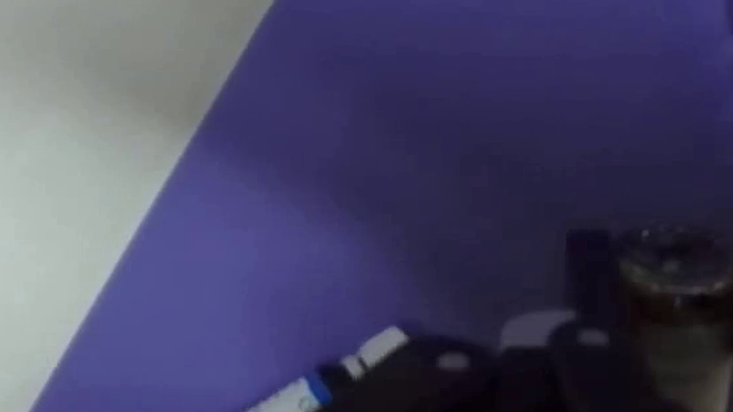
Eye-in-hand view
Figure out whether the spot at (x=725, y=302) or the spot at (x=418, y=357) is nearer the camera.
The spot at (x=418, y=357)
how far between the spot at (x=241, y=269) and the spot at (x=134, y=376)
3.0 cm
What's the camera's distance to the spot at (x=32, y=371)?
20.6 cm
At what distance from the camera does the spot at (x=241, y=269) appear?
21.4 cm
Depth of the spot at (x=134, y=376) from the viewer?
21.0 cm
